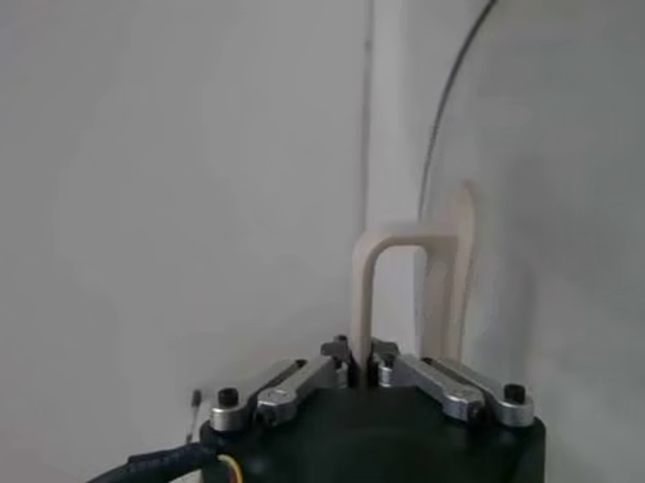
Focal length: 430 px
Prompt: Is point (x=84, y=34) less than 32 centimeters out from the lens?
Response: no

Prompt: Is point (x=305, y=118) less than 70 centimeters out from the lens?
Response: yes

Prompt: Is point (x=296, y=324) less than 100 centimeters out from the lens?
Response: yes

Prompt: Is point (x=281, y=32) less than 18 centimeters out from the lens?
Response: no

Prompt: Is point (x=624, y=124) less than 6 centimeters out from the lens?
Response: no

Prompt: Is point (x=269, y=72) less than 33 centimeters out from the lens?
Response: no

